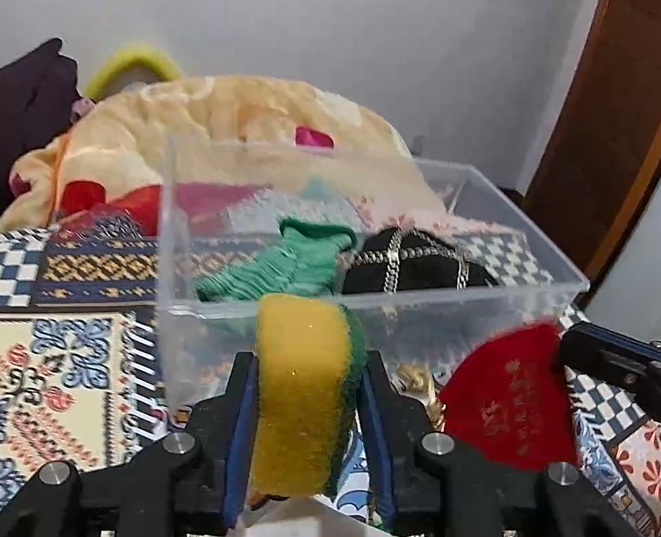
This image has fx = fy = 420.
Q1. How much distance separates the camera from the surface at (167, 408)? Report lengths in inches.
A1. 7.4 in.

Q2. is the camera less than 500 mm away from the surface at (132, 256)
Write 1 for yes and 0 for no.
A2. 1

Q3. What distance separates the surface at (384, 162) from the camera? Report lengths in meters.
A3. 0.323 m.

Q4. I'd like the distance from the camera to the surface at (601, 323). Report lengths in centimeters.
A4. 131.0 cm.

